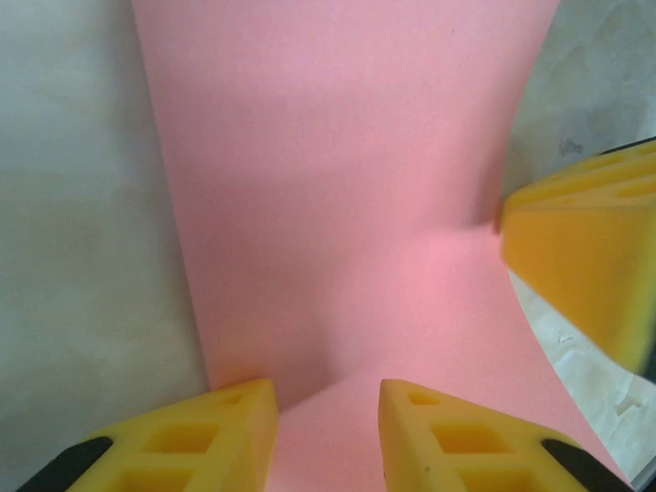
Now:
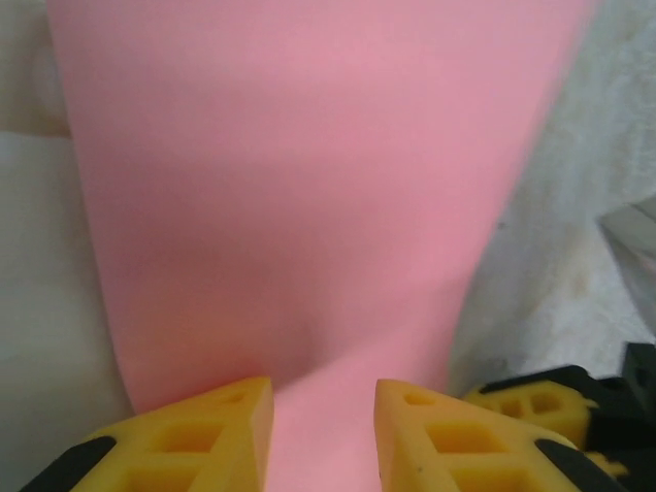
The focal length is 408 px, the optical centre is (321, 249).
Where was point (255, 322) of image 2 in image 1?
[278, 196]
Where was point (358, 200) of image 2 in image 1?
[405, 81]
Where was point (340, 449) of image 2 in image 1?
[373, 371]
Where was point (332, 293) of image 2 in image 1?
[370, 184]
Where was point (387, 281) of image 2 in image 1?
[436, 184]
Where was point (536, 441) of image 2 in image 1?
on the gripper
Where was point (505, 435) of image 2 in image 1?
on the gripper
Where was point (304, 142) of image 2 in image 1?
out of view
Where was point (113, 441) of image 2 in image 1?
on the gripper
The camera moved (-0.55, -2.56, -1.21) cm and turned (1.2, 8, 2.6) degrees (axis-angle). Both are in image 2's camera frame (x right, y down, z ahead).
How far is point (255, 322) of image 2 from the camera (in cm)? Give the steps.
Same point in image 1: (278, 196)
Lens distortion: small
Corrected for the turn = (278, 196) rotated by (-1.2, -8, -2.6) degrees = (217, 207)
Disparity in y = 207 - 322 = -115 px
Pixels from centre = 207 - 249 = -42 px
Depth = (focal length * move down - pixels from centre * move ahead) / disparity = (408 * (-2.56) - (-42) * (-1.21)) / (-115) = (-1044.48 - 50.82) / (-115) = -1095.3 / (-115) = 9.5 cm
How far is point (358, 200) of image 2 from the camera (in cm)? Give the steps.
Same point in image 1: (405, 81)
Lens distortion: small
Corrected for the turn = (405, 81) rotated by (-1.2, -8, -2.6) degrees = (339, 91)
Disparity in y = 91 - 200 = -109 px
Pixels from centre = 91 - 249 = -158 px
Depth = (focal length * move down - pixels from centre * move ahead) / disparity = (408 * (-2.56) - (-158) * (-1.21)) / (-109) = (-1044.48 - 191.18) / (-109) = -1235.66 / (-109) = 11.3 cm
